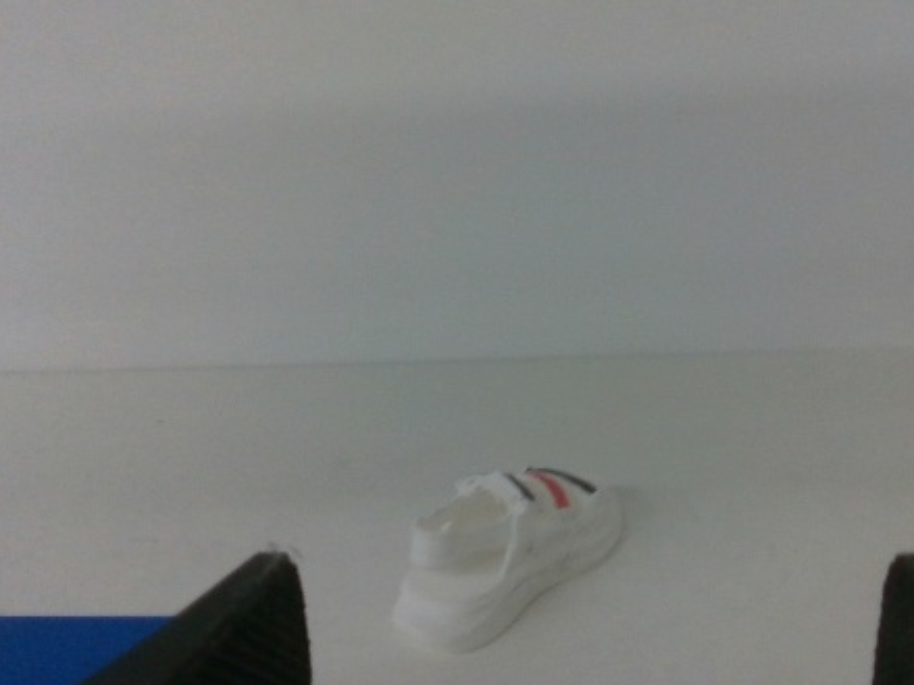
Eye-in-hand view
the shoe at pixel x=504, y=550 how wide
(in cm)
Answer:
6.1cm.
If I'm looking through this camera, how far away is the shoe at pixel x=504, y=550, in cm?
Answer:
42.4cm.
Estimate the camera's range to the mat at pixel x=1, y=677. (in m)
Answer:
0.384m.
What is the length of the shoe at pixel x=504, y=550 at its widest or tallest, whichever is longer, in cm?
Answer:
11.3cm.
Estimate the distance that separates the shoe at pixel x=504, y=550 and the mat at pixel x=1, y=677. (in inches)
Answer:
8.3in.
